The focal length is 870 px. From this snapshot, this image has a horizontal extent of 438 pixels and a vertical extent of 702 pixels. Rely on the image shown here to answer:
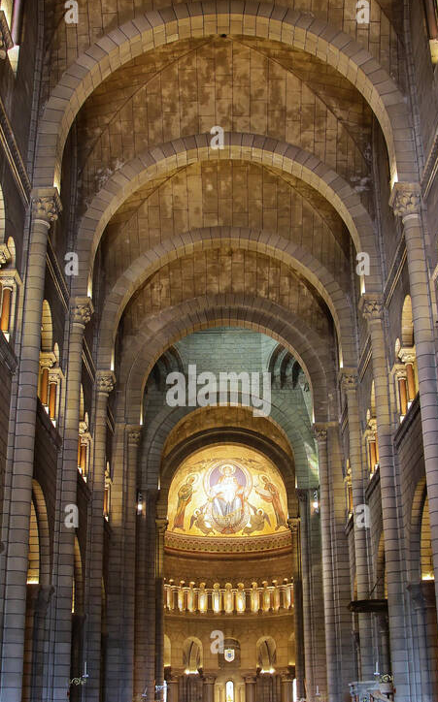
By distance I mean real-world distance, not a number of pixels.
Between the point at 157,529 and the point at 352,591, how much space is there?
50.9 ft

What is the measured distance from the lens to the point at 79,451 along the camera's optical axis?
2656 centimetres

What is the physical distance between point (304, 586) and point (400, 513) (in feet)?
74.8

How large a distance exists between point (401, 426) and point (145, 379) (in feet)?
56.5

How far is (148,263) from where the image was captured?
33.5 m

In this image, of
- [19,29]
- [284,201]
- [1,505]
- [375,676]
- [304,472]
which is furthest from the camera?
[304,472]

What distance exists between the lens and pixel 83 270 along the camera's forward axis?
26931 millimetres

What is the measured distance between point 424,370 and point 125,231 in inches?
707

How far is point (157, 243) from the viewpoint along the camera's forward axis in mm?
34225

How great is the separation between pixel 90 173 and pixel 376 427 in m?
12.3

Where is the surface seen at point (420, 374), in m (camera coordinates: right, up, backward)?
(4.48, -0.55, -19.45)

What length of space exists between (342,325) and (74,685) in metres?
15.5

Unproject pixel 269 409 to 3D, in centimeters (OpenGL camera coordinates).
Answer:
(275, -324, -4744)

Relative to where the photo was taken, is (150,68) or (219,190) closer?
(150,68)

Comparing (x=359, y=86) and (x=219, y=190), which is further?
(x=219, y=190)

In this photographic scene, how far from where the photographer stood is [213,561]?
58179 mm

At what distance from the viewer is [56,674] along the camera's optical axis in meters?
21.1

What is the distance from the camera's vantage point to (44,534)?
863 inches

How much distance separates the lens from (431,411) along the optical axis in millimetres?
18792

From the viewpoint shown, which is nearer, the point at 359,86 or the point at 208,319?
the point at 359,86

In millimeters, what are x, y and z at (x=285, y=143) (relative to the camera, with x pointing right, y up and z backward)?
(2169, 6749, -29435)

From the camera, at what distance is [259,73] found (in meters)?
29.3

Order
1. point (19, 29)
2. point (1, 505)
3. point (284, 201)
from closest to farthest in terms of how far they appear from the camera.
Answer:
point (1, 505)
point (19, 29)
point (284, 201)
